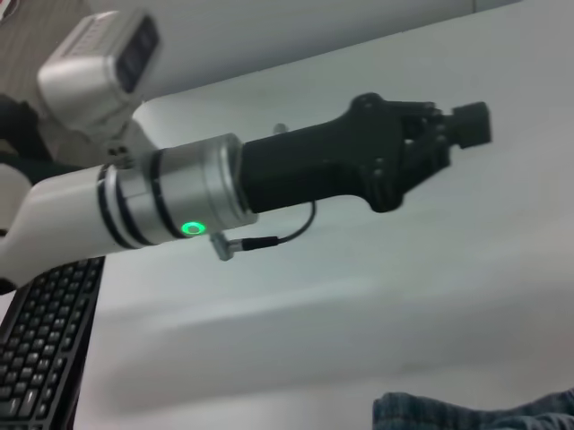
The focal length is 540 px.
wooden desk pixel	wooden desk not found
